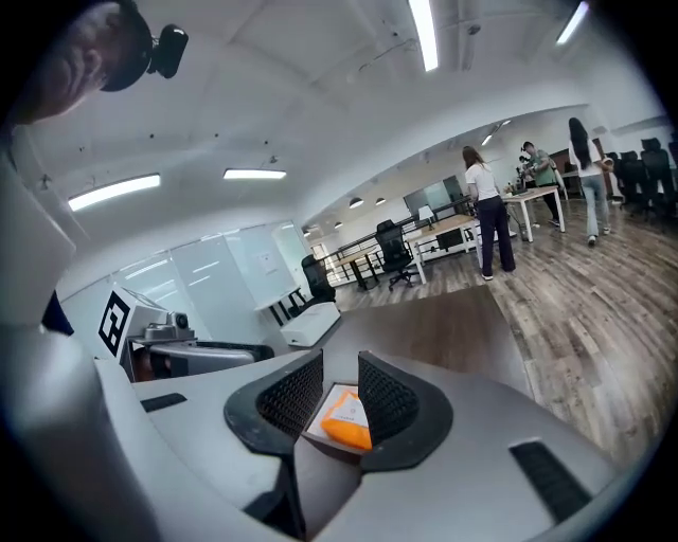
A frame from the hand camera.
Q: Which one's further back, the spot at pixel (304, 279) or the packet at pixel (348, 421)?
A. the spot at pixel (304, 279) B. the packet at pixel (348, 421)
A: A
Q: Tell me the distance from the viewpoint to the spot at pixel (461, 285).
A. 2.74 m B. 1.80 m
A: B
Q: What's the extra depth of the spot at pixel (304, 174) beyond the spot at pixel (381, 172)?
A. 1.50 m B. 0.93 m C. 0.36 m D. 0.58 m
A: B
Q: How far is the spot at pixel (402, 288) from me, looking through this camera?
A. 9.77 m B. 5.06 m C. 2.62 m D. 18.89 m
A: C
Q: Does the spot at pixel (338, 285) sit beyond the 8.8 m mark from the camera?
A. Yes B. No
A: B
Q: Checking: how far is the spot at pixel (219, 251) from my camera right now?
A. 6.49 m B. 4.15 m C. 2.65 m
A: C
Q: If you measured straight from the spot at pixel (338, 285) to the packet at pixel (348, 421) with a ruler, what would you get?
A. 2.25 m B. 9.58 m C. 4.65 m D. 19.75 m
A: C
